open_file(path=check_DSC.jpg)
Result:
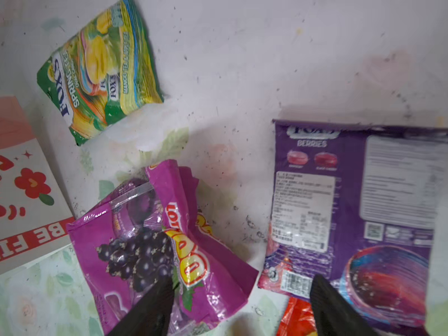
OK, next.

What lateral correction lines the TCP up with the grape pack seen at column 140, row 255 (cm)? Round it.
Left: 8 cm
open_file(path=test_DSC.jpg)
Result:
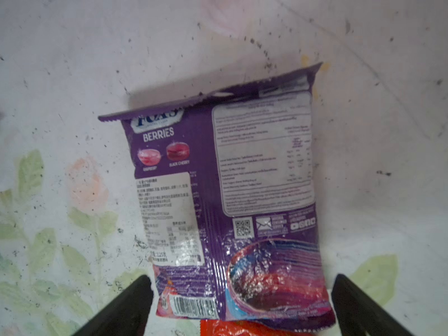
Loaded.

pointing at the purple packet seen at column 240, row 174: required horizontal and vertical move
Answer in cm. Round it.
Right: 0 cm; up: 4 cm
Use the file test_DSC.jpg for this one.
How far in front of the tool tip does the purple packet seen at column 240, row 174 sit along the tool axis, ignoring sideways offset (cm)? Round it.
4 cm
